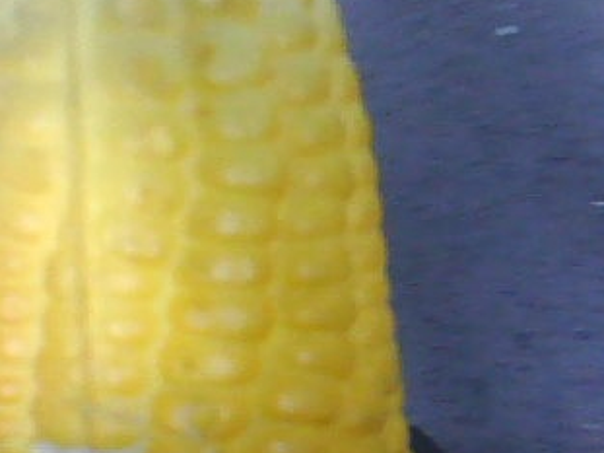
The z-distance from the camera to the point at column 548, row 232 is 14.7 in.
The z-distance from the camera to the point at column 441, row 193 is 15.5 in.
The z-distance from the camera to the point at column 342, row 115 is 3.5 in.
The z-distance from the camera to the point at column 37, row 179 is 3.1 in.
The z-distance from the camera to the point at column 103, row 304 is 3.1 in.
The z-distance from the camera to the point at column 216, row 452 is 3.1 in.
